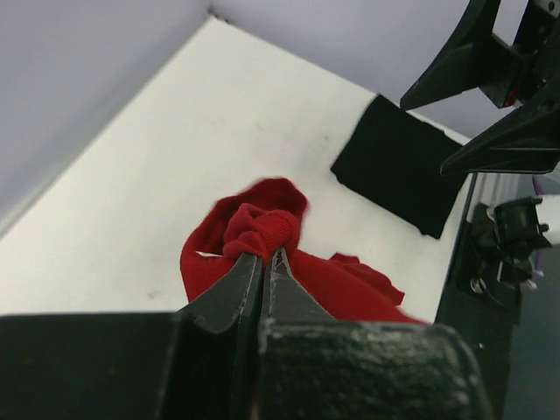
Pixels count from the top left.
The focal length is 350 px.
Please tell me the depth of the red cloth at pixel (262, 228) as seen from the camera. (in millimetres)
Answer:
138
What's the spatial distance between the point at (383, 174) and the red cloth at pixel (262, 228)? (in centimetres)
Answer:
60.1
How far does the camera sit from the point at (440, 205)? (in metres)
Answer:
0.682
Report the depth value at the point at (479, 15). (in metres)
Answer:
0.277
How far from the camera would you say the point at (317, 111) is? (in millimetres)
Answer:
752
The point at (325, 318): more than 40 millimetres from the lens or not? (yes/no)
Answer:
yes
